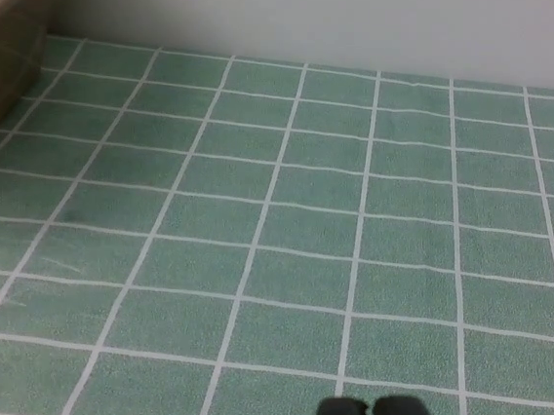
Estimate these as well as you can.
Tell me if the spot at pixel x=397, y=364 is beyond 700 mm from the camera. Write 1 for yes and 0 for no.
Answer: 0
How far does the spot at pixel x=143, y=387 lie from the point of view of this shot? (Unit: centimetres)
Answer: 33.7 cm.
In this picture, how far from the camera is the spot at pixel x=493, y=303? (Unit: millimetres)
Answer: 386 mm.
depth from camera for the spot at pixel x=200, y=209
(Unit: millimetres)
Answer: 439 mm.
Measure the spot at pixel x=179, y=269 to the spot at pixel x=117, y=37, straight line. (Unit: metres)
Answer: 0.253 m.
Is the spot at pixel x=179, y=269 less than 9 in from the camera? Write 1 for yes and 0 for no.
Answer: 0
